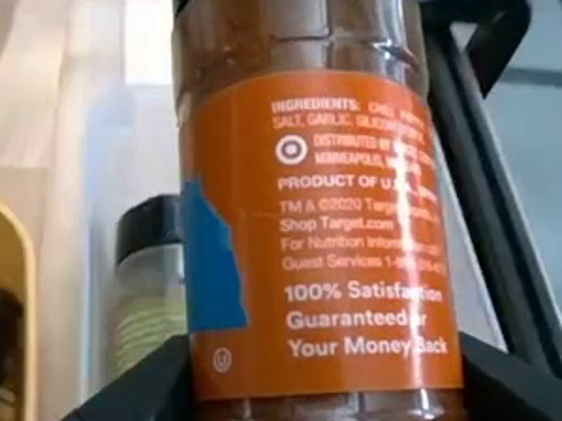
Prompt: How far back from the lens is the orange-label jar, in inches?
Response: 3.2

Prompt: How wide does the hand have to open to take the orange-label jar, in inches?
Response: 1.5

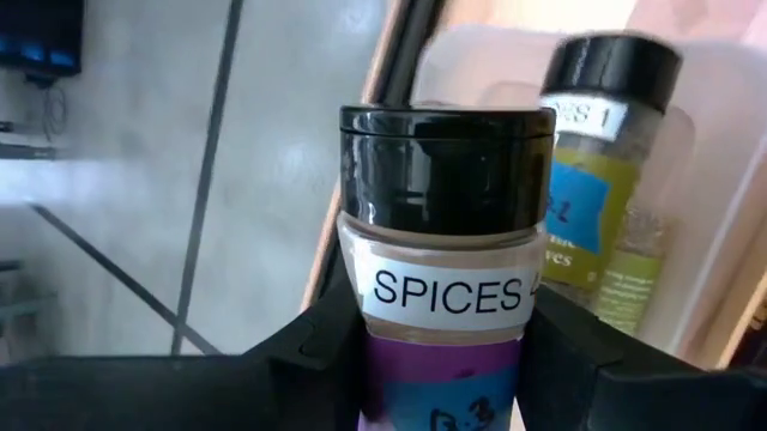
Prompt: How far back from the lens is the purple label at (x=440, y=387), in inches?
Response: 2.8

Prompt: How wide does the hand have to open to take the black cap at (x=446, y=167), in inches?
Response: 0.8

